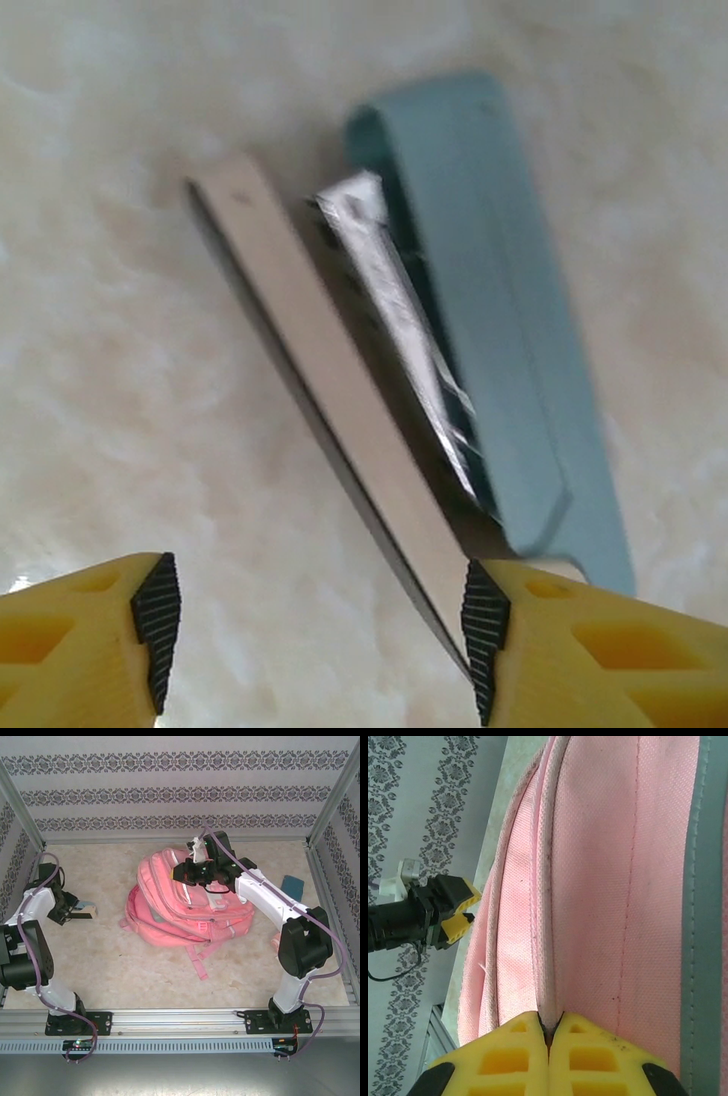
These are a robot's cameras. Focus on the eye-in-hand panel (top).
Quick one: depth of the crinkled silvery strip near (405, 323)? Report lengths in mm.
134 millimetres
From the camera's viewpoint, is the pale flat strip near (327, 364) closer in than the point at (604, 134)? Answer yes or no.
yes
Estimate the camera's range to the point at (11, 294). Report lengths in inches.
5.2 inches
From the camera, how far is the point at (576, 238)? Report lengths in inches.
6.7 inches
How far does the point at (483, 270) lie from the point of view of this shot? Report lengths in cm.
12.5 centimetres
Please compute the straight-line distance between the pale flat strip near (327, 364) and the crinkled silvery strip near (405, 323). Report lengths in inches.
1.0 inches
